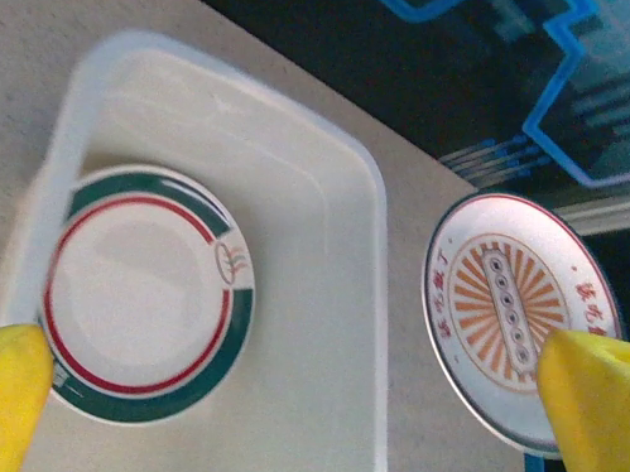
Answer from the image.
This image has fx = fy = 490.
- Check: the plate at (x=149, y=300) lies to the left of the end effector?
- yep
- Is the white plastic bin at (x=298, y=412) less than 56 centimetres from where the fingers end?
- yep
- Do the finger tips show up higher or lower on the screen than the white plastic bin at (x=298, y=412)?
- higher
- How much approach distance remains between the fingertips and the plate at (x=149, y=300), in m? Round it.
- 0.22 metres
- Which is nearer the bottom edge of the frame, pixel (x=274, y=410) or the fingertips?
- pixel (x=274, y=410)
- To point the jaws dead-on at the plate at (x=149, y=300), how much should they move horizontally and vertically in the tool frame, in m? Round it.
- left 0.11 metres; down 0.18 metres
